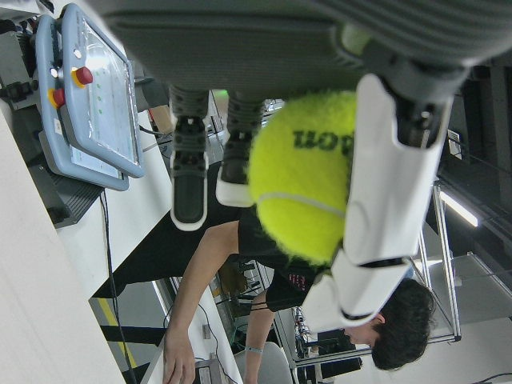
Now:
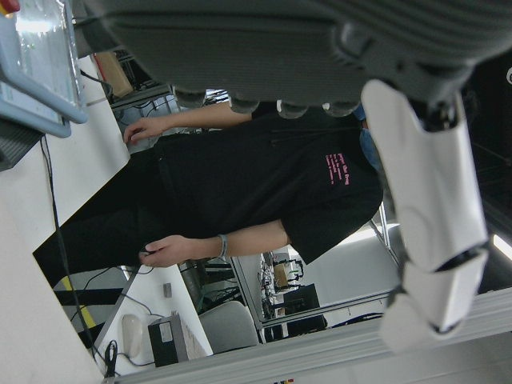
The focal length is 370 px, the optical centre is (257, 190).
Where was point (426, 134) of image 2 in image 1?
moved
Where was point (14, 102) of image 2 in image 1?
[81, 163]
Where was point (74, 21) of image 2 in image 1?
[134, 80]
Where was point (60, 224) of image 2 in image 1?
[113, 269]
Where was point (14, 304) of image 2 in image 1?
[73, 358]
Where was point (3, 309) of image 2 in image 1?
[64, 363]
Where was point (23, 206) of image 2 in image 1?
[82, 255]
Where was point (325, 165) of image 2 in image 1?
hidden
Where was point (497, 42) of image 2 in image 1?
on the gripper
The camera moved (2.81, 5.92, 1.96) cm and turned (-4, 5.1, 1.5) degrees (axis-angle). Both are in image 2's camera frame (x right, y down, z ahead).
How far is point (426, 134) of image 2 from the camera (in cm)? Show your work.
In image 1: it moved, so can't triangulate
Depth: about 10.1 cm
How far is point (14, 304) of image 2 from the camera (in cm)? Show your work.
In image 1: (73, 358)
Lens distortion: small
With the camera's turn undone = (73, 358) rotated by (4, -5.1, -1.5) degrees = (41, 340)
Shift in y = 340 - 304 = 36 px
Pixels from centre = 340 - 190 = 150 px
Depth = (focal length * move down - pixels from centre * move ahead) / shift = (370 * 5.92 - 150 * 1.96) / 36 = (2190.4 - 294) / 36 = 1896.4 / 36 = 52.7 cm
